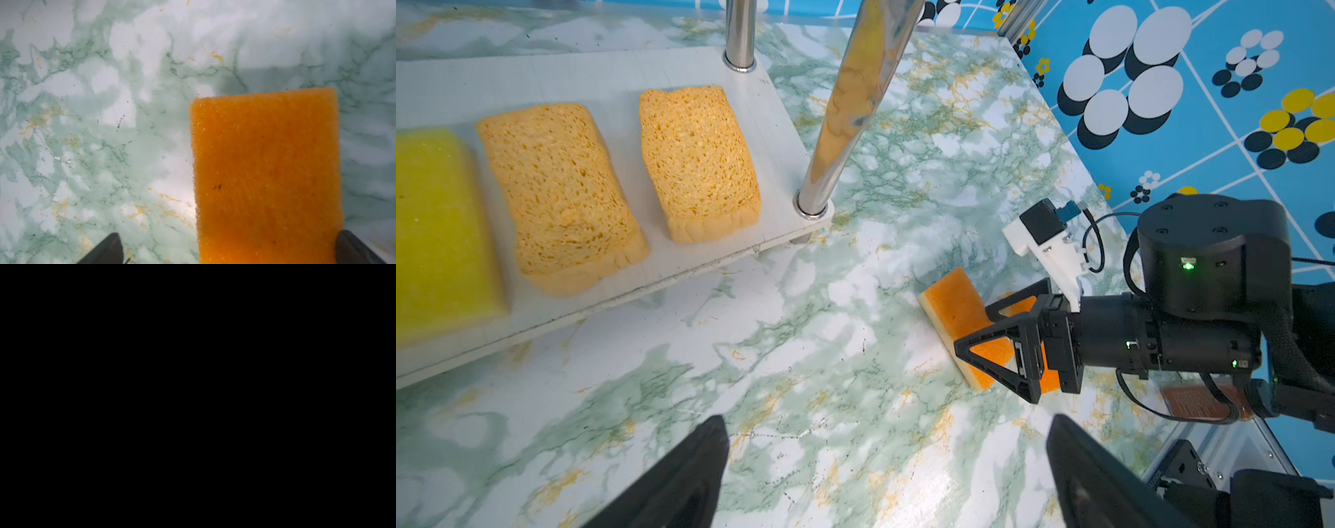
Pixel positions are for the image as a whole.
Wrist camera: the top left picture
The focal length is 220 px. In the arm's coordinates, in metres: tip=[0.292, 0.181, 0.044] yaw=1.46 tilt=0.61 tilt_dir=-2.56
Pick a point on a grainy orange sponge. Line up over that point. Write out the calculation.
Grainy orange sponge: pixel (267, 182)
Spot straight below the gripper: (225, 243)
Gap right in the picture: about 0.016 m
Gap up in the picture: about 0.026 m
Picture right, in the arm's axes = (cos(yaw), sin(yaw)) = (cos(1.46), sin(1.46)) = (0.111, 0.994)
Picture up, in the arm's axes = (-sin(yaw), cos(yaw)) = (-0.994, 0.111)
Move = gap right * picture right + gap up * picture up = 0.016 * (0.111, 0.994) + 0.026 * (-0.994, 0.111) = (-0.024, 0.019) m
New position = tip + move = (0.292, 0.181) + (-0.024, 0.019) = (0.268, 0.200) m
Distance to move = sqrt((-0.024)^2 + 0.019^2) = 0.031 m
Lined up before the move (within 0.02 m)? 0.031 >= 0.02, so no
